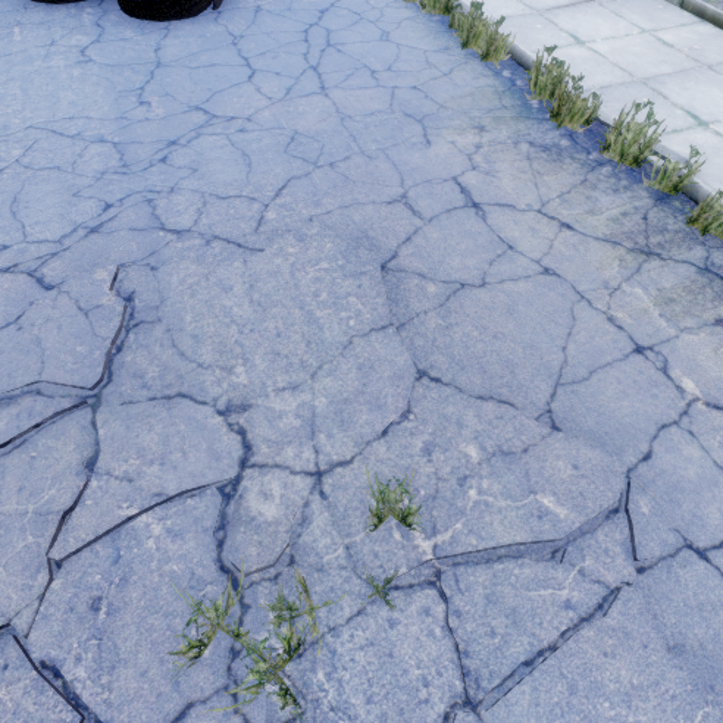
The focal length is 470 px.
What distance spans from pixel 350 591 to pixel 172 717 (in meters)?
0.91

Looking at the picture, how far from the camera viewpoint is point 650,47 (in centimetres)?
595

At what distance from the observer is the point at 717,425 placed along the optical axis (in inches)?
114

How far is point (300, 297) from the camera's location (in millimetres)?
3290

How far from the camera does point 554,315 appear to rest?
133 inches

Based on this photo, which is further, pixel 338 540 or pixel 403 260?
pixel 403 260

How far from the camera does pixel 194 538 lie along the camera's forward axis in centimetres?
235

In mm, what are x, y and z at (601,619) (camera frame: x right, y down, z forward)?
(1128, 1216, 2233)

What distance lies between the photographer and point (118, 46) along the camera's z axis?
555 cm

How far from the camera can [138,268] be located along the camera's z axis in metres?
3.48

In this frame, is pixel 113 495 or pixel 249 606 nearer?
pixel 249 606

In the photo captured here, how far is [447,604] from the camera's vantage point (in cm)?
226

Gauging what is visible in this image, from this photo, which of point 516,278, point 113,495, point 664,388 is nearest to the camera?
point 113,495

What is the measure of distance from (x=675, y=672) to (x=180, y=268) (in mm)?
3667

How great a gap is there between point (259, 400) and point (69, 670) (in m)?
1.55

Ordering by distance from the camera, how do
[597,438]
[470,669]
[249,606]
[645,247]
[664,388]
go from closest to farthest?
[470,669], [249,606], [597,438], [664,388], [645,247]

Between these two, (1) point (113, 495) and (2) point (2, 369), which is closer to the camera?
(1) point (113, 495)

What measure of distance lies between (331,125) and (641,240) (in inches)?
119

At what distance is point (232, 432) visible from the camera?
108 inches

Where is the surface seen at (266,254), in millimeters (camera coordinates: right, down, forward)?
(-710, -791, 3491)

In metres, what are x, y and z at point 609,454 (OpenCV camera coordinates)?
(1.36, 0.52, 2.63)

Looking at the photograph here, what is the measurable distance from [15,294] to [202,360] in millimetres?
1532

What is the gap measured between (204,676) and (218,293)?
89.9 inches
